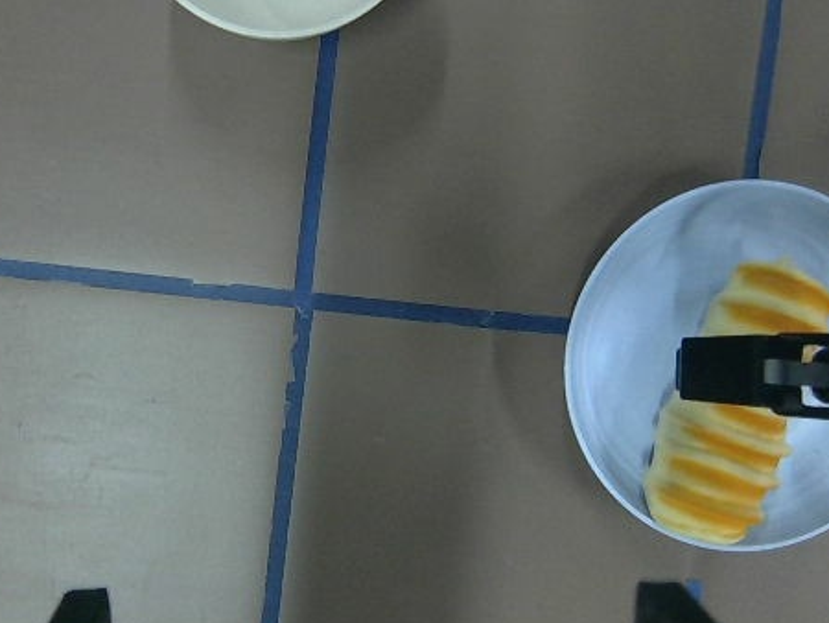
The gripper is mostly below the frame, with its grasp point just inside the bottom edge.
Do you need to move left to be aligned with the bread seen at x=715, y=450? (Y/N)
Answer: N.
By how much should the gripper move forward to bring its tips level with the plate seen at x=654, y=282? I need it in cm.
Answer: Around 32.6 centimeters.
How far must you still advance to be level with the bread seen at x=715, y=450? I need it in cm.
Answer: Around 28.0 centimeters.
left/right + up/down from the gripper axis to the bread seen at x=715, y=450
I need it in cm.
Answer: Right 20.0 centimeters, down 5.4 centimeters.
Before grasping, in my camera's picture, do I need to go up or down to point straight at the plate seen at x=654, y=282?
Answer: Up.
